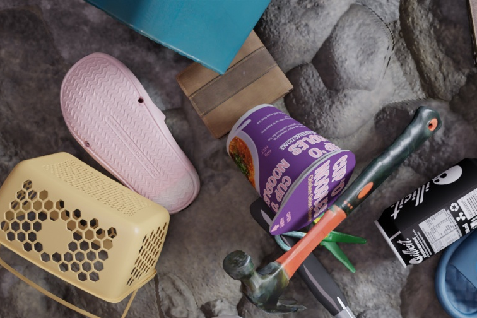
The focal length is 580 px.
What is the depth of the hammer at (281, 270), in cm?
68.8
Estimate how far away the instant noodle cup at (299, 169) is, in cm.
69.7
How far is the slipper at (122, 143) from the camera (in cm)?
73.3
